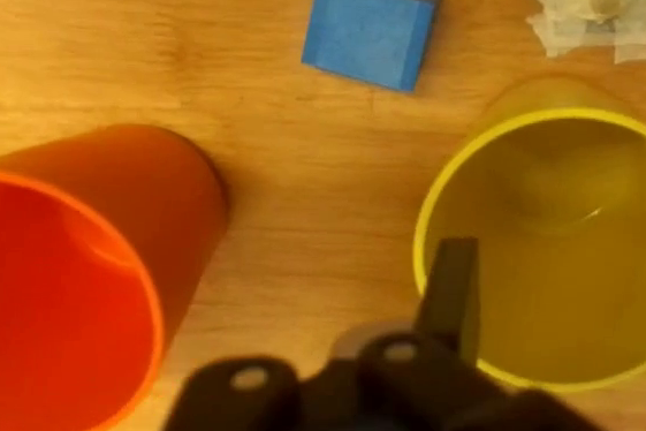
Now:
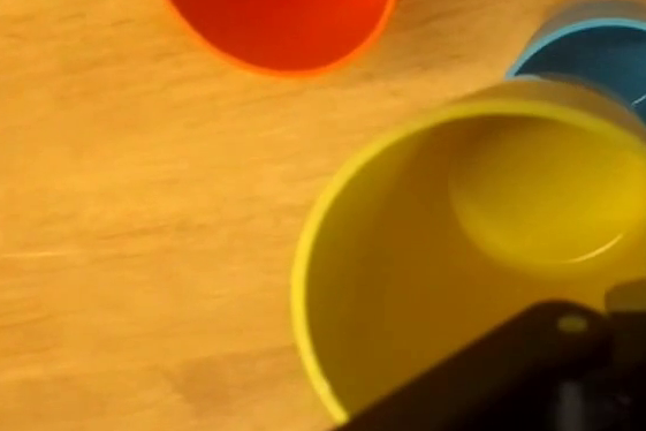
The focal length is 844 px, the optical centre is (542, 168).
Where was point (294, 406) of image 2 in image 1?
out of view
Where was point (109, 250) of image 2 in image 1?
out of view
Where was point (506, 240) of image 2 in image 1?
out of view
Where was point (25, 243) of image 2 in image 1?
out of view
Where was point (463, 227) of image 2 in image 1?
out of view
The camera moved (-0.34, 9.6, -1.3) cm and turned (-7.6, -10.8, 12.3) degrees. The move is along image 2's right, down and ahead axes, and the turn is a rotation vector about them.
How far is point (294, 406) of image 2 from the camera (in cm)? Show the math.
Match in image 1: out of view, so can't triangulate
Depth ≈ 44.7 cm
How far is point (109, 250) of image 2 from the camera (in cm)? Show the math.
Match in image 1: out of view, so can't triangulate
Depth ≈ 40.9 cm
